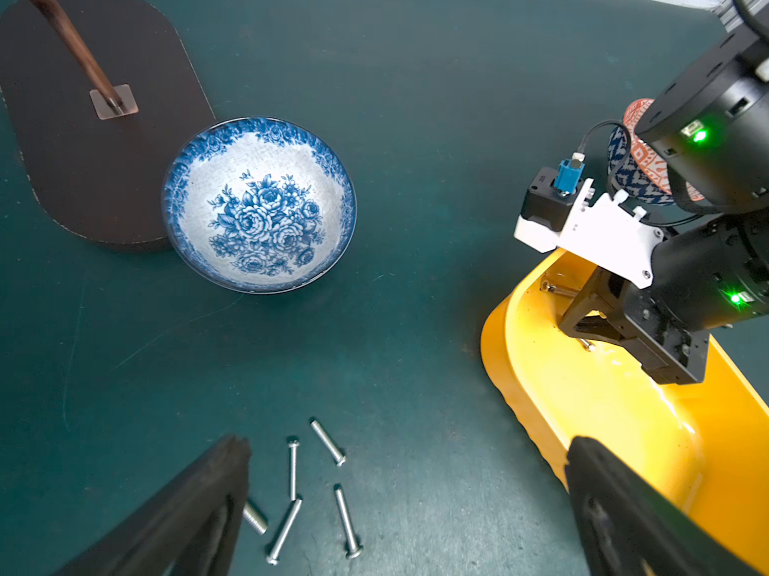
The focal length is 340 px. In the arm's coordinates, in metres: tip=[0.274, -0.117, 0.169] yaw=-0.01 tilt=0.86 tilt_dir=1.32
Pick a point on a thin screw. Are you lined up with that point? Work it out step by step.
Thin screw: pixel (315, 424)
Going straight down, the gripper lands at: (349, 424)
Gap right in the image ~ -0.023 m
Gap up in the image ~ 0.000 m
Image right, in the arm's axes = (cos(yaw), sin(yaw)) = (cos(-0.01), sin(-0.01)) = (1.000, -0.010)
Image up, in the arm's axes = (-sin(yaw), cos(yaw)) = (0.010, 1.000)
Move = gap right * image right + gap up * image up = -0.023 * (1.000, -0.010) + 0.000 * (0.010, 1.000) = (-0.023, 0.000) m
Goal = tip + move = (0.274, -0.117) + (-0.023, 0.000) = (0.251, -0.117) m
Length of the move = sqrt((-0.023)**2 + 0.000**2) = 0.023 m
Lined up (within 0.02 m)? 0.023 >= 0.02, so no
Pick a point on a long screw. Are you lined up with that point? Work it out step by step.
Long screw: pixel (292, 443)
Going straight down, the gripper lands at: (349, 424)
Gap right in the image ~ -0.037 m
Gap up in the image ~ -0.010 m
Image right, in the arm's axes = (cos(yaw), sin(yaw)) = (cos(-0.01), sin(-0.01)) = (1.000, -0.010)
Image up, in the arm's axes = (-sin(yaw), cos(yaw)) = (0.010, 1.000)
Move = gap right * image right + gap up * image up = -0.037 * (1.000, -0.010) + (-0.010) * (0.010, 1.000) = (-0.037, -0.010) m
Goal = tip + move = (0.274, -0.117) + (-0.037, -0.010) = (0.237, -0.127) m
Length of the move = sqrt((-0.037)**2 + (-0.010)**2) = 0.038 m
Lined up (within 0.02 m)? 0.038 >= 0.02, so no
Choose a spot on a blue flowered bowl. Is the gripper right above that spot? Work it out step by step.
Blue flowered bowl: pixel (259, 206)
Going straight down, the gripper lands at: (349, 424)
Gap right in the image ~ -0.078 m
Gap up in the image ~ 0.144 m
Image right, in the arm's axes = (cos(yaw), sin(yaw)) = (cos(-0.01), sin(-0.01)) = (1.000, -0.010)
Image up, in the arm's axes = (-sin(yaw), cos(yaw)) = (0.010, 1.000)
Move = gap right * image right + gap up * image up = -0.078 * (1.000, -0.010) + 0.144 * (0.010, 1.000) = (-0.077, 0.145) m
Goal = tip + move = (0.274, -0.117) + (-0.077, 0.145) = (0.197, 0.028) m
Length of the move = sqrt((-0.077)**2 + 0.145**2) = 0.164 m
Lined up (within 0.02 m)? 0.164 >= 0.02, so no
